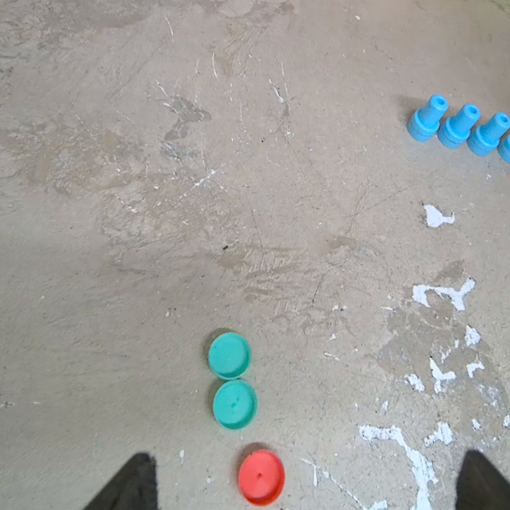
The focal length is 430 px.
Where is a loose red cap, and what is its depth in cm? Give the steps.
Position in the image: (261, 477)
Opposite edges: (243, 460), (279, 496)
Size in the image = sqrt((279 - 243)^2 + (496 - 460)^2) = 51 px
Real size ≈ 2.8 cm
Depth = focal length * real size / size in the image = 430 * 2.8 / 51 = 23.6 cm
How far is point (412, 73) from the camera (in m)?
0.447
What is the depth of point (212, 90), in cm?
35.6
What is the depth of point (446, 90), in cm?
45.2
